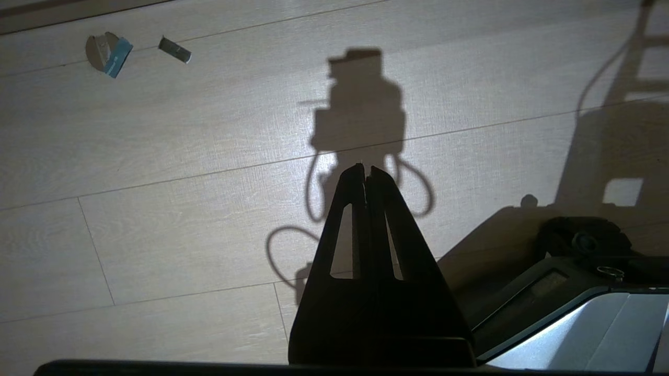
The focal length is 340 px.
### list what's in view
Two small scraps, a wood-look floor, a black gripper, some shadows, and a black and silver piece of equipment.

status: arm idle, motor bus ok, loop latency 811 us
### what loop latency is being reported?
811 us

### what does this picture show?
A wrist-camera view looking past a black gripper at a pale plank floor with a couple of small scraps on it, dark shadows, and some black and silver equipment at the lower right.

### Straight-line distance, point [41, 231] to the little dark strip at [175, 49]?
381 mm.

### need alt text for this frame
Black robot gripper over a pale plank floor with its shadow cast ahead and two small scraps nearby.

